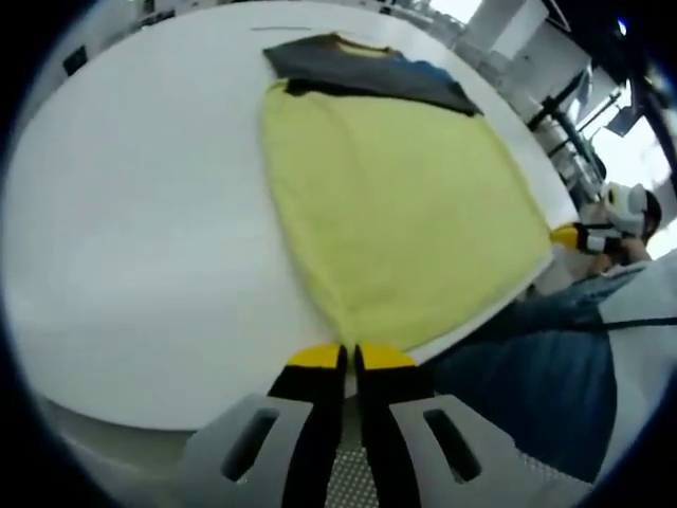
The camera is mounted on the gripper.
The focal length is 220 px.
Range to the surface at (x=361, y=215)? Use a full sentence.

The camera sees the surface at (x=361, y=215) at a depth of 14.8 cm.

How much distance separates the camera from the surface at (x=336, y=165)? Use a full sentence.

The camera's distance to the surface at (x=336, y=165) comes out to 15.9 cm.

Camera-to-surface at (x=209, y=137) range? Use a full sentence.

The photo places the surface at (x=209, y=137) at a depth of 14.4 cm.

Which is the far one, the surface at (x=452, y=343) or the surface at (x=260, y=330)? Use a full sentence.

Of the surface at (x=452, y=343) and the surface at (x=260, y=330), the one with the larger depth is the surface at (x=452, y=343).

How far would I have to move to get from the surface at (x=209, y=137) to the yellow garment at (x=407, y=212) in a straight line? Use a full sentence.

distance from the surface at (x=209, y=137) to the yellow garment at (x=407, y=212) is roughly 17.3 cm

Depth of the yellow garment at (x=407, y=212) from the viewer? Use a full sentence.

Judging by eye, the yellow garment at (x=407, y=212) is 16.1 cm from the camera.

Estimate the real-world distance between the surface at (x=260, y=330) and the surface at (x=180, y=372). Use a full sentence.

From the surface at (x=260, y=330) to the surface at (x=180, y=372) it is 6.0 cm.

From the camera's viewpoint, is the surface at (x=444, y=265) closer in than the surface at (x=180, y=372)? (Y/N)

N

